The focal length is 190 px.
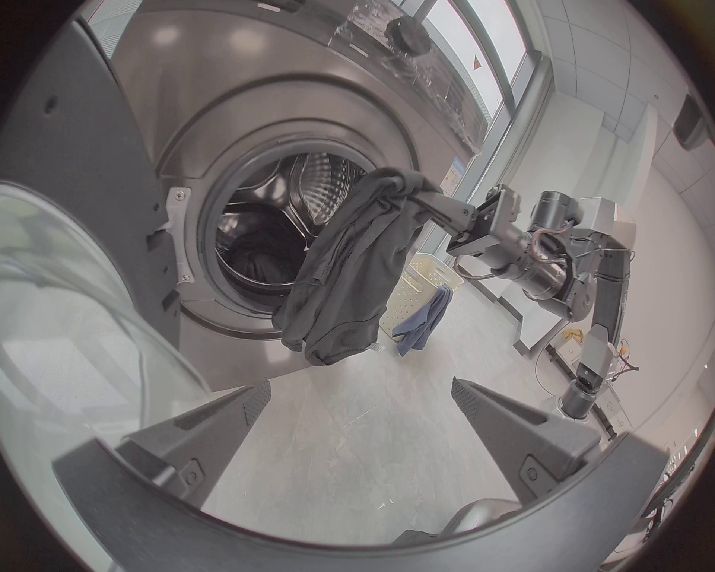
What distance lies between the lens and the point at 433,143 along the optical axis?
0.272m

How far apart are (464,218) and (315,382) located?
621 mm

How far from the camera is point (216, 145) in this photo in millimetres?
143

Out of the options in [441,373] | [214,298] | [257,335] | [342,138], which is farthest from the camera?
[441,373]

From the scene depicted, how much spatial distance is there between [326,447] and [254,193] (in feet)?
2.329

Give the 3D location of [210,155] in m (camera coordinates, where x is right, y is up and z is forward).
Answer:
(-0.153, 0.135, 0.147)

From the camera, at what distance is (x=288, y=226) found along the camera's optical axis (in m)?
0.558

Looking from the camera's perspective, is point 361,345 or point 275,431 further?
point 275,431

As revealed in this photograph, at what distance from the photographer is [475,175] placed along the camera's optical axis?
161.5 centimetres

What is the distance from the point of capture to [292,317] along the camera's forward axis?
0.236 meters

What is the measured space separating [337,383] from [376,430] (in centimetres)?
20.4

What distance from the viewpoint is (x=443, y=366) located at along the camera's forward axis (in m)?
0.892

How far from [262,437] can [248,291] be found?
1.290ft

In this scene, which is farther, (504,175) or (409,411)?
(504,175)

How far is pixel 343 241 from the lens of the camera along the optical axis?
198 mm

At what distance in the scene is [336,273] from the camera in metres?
0.212

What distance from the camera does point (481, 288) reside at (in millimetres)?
2185

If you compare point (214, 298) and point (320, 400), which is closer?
point (214, 298)

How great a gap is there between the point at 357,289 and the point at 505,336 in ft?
6.590

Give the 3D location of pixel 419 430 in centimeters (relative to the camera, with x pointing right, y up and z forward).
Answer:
(22.0, -52.3, 57.5)

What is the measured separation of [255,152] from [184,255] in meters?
0.154

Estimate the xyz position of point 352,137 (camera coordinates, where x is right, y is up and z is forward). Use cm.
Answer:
(-0.7, 19.3, 21.6)

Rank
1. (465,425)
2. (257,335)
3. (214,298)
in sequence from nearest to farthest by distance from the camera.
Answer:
(214,298) → (257,335) → (465,425)
